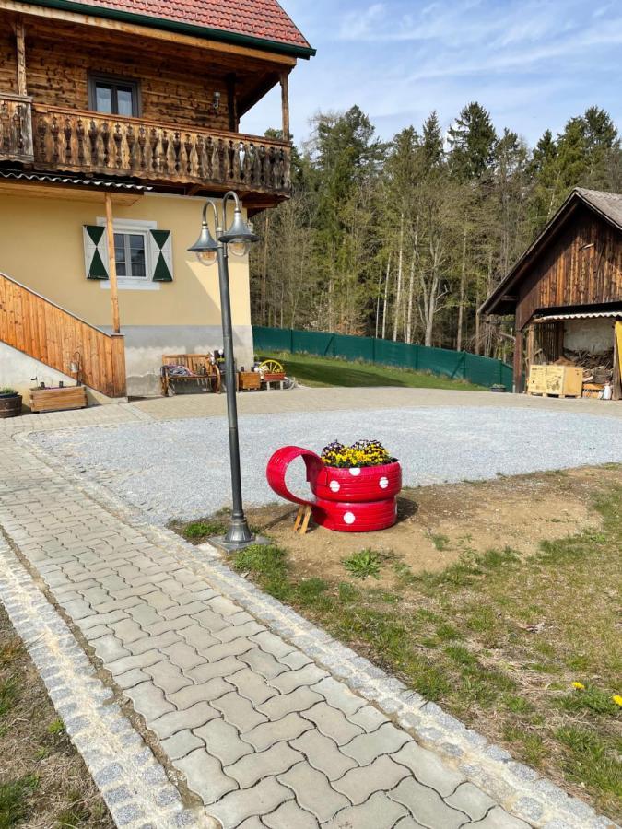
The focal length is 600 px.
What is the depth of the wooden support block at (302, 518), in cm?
516.4
